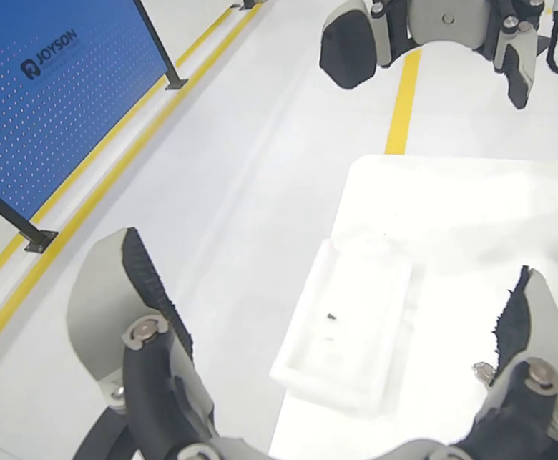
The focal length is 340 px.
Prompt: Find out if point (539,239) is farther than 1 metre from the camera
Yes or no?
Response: no

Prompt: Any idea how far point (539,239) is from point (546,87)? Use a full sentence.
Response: From point (539,239) to point (546,87) it is 1.8 metres.

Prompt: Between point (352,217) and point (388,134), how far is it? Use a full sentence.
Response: The vector from point (388,134) to point (352,217) has a length of 1.3 metres.

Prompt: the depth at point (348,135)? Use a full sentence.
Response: From where the picture was taken, point (348,135) is about 1.9 metres away.

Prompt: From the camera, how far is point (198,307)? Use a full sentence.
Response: The camera depth at point (198,307) is 1.4 metres.

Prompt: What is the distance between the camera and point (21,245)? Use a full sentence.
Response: From the viewpoint of this photo, point (21,245) is 2.0 metres away.

